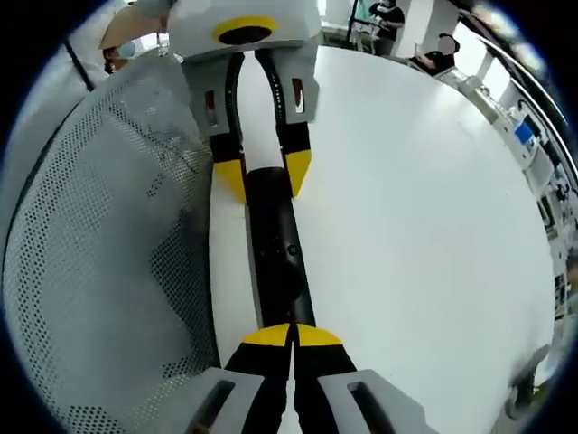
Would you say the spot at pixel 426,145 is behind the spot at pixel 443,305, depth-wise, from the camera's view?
yes
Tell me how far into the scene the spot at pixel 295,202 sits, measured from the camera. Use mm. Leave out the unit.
179
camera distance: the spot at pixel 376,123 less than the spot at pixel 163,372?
no
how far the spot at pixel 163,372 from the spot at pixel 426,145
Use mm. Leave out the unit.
437
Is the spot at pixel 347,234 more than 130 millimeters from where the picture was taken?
yes
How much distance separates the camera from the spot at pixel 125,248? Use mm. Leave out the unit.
135
